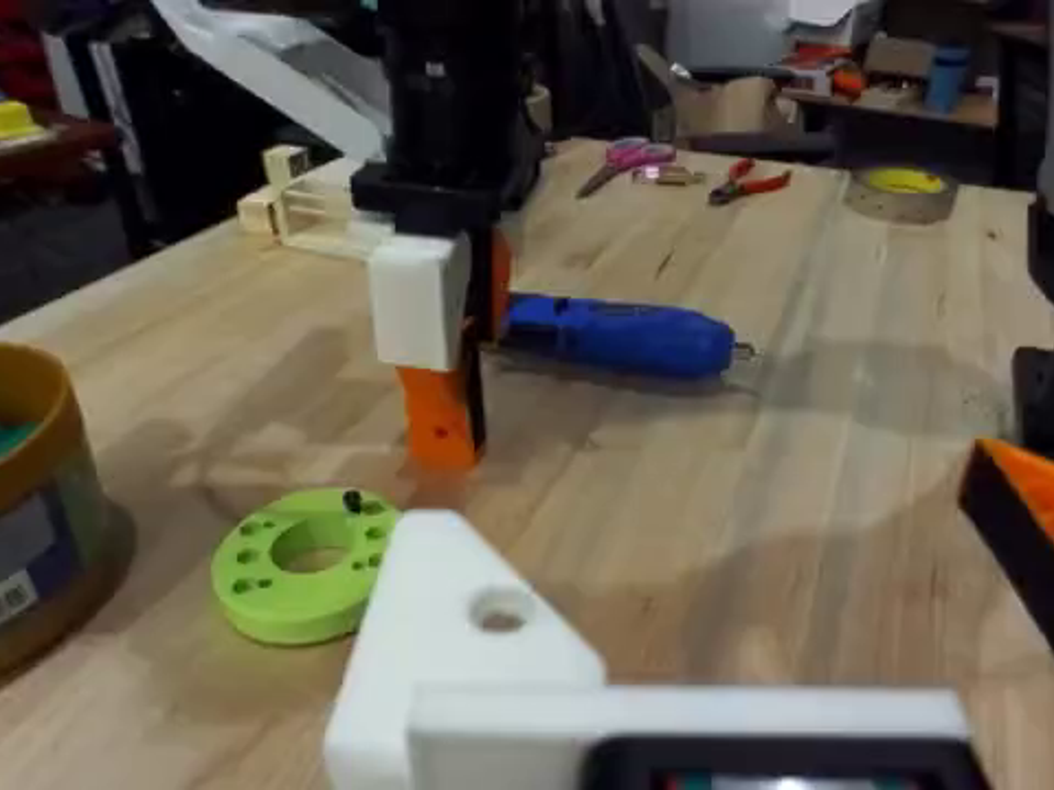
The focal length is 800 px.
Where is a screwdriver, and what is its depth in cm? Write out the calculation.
Pixel: (629, 339)
Edges: (625, 371), (632, 303)
Span in the image = √((632 − 625)² + (371 − 303)²) = 68 px
True span ≈ 4.5 cm
Distance = focal length × true span ÷ span in the image = 800 × 4.5 ÷ 68 = 52.9 cm
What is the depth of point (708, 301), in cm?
63.6
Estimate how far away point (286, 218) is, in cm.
71.6
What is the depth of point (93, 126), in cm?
138.7
